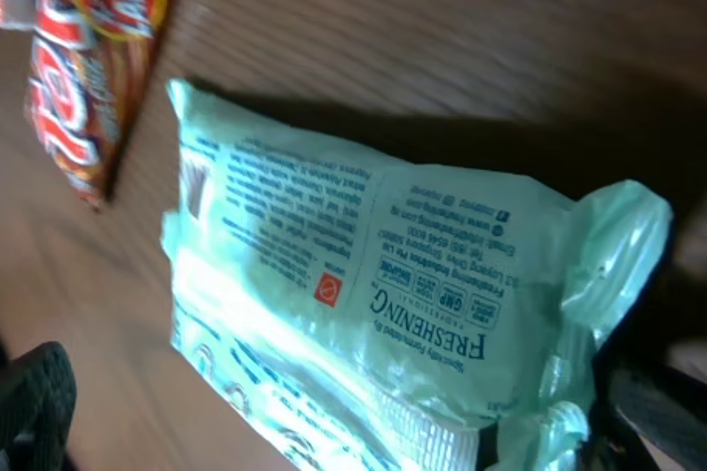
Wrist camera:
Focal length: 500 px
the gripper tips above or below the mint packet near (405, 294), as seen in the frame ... Below
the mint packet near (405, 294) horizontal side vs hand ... Right
